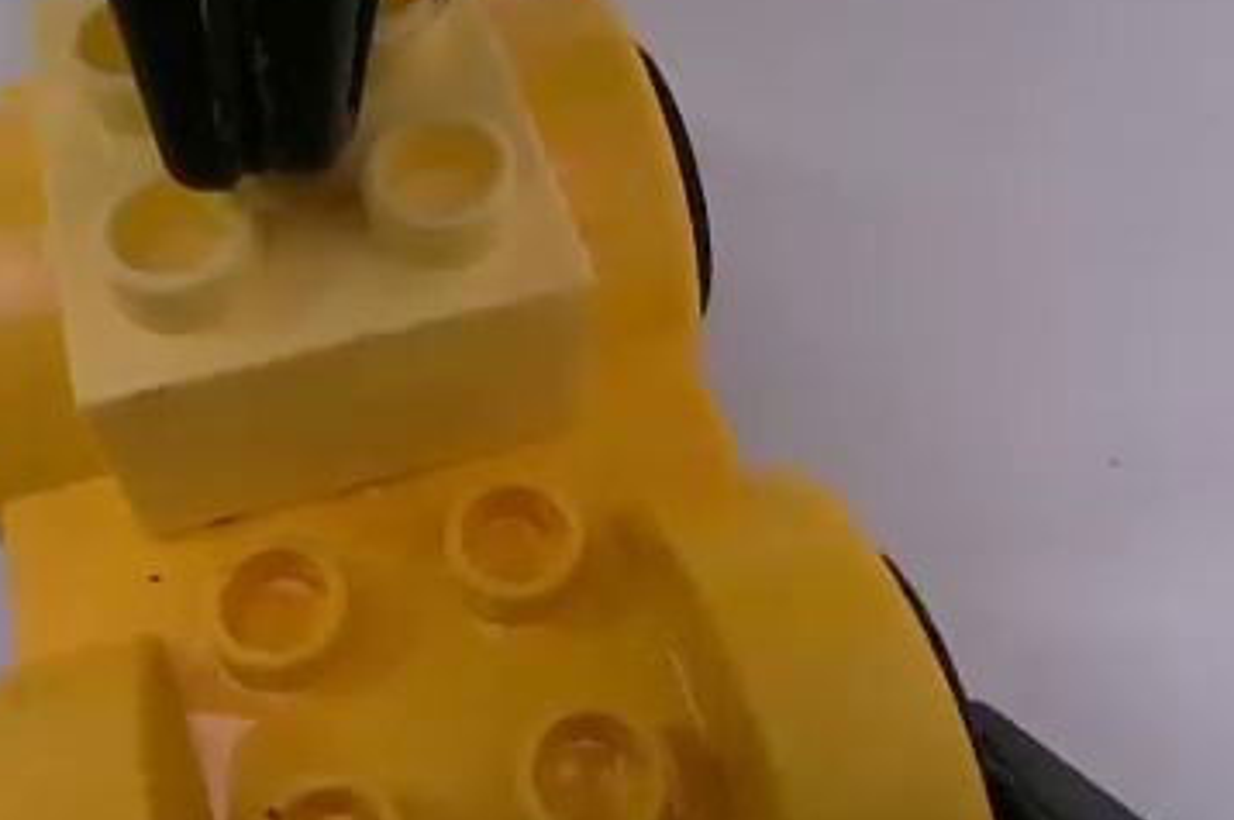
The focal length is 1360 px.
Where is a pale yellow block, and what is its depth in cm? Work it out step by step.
Position in the image: (339, 387)
Opposite edges: (65, 350), (543, 151)
Size in pixels = sqrt((543 - 65)**2 + (350 - 151)**2) = 518 px
Actual size ~ 3.4 cm
Depth = focal length * actual size / size in pixels = 1360 * 3.4 / 518 = 8.9 cm
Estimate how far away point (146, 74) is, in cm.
7.8
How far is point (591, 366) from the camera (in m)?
0.10
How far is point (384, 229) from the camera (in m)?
0.09
